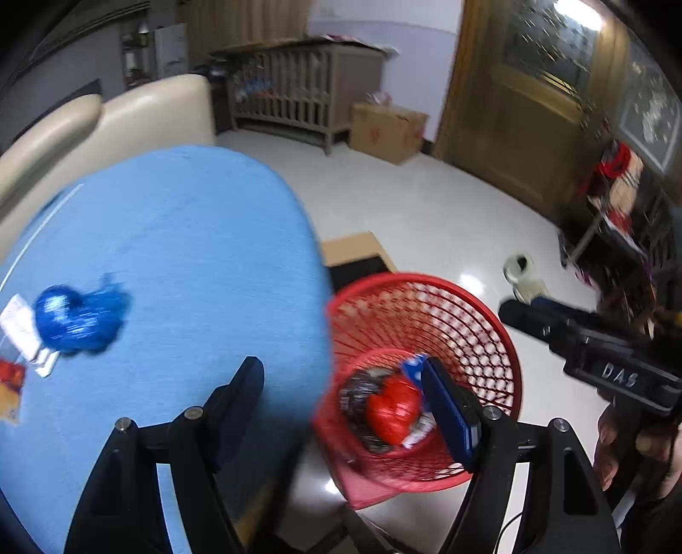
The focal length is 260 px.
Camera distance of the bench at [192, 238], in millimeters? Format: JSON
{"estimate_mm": 254}
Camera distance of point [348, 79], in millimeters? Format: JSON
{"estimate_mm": 1358}
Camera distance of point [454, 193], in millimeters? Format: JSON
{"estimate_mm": 1562}
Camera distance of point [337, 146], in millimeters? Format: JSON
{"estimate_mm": 1852}
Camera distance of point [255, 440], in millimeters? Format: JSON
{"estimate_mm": 145}
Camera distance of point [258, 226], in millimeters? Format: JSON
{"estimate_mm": 269}
